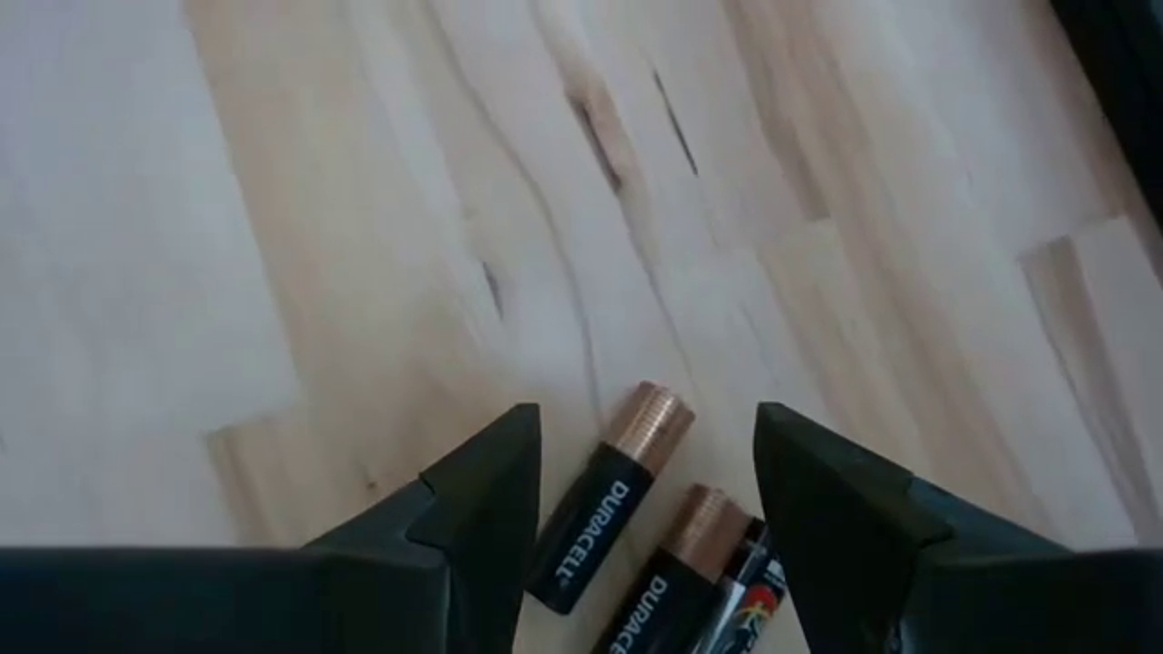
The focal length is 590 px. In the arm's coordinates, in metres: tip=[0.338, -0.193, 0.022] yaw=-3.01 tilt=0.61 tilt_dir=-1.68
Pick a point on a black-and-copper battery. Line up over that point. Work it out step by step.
Black-and-copper battery: at (595, 509)
Where the gripper would land: (629, 434)
Gap right in the picture ≈ -0.007 m
Gap up in the picture ≈ -0.015 m
Picture right, in the arm's axes = (cos(yaw), sin(yaw)) = (cos(-3.01), sin(-3.01)) = (-0.991, -0.131)
Picture up, in the arm's axes = (-sin(yaw), cos(yaw)) = (0.131, -0.991)
Move = gap right × picture right + gap up × picture up = -0.007 × (-0.991, -0.131) + (-0.015) × (0.131, -0.991) = (0.005, 0.016) m
New position = tip + move = (0.338, -0.193) + (0.005, 0.016) = (0.343, -0.177) m
Length of the move = √(0.005² + 0.016²) = 0.017 m
Lined up before moving (within 0.02 m)? 0.017 < 0.02, so yes
